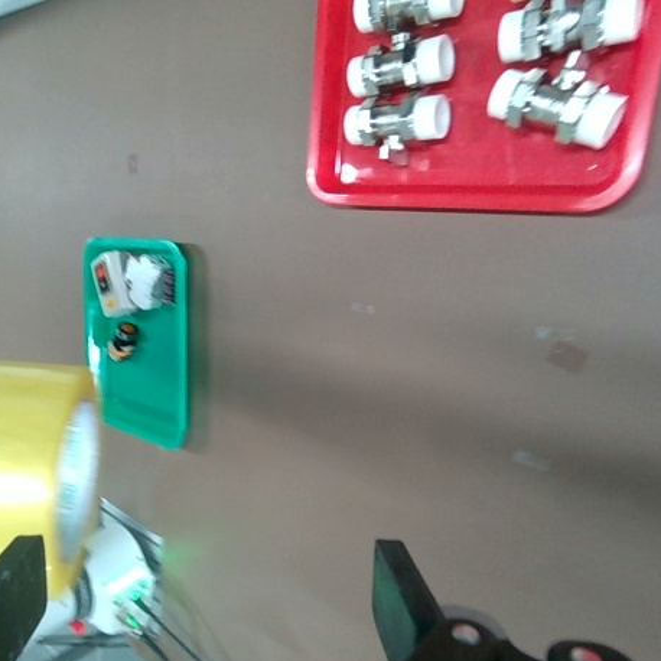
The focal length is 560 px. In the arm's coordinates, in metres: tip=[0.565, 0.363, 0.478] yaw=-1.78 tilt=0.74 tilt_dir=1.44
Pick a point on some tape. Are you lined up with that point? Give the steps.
Tape: pixel (9, 476)
Where the gripper would land if lowered vertically: (582, 342)
Offset right in the image: about -0.109 m
Offset up in the image: about -0.003 m
Image right, in the arm's axes = (cos(yaw), sin(yaw)) = (cos(-1.78), sin(-1.78)) = (-0.208, -0.978)
Image up, in the arm's axes = (-sin(yaw), cos(yaw)) = (0.978, -0.208)
Move = offset right * image right + offset up * image up = -0.109 * (-0.208, -0.978) + (-0.003) * (0.978, -0.208) = (0.020, 0.107) m
Goal = tip + move = (0.565, 0.363) + (0.020, 0.107) = (0.585, 0.470) m
Length of the move = sqrt(0.020^2 + 0.107^2) = 0.109 m
Lined up (within 0.02 m)? 0.109 >= 0.02, so no
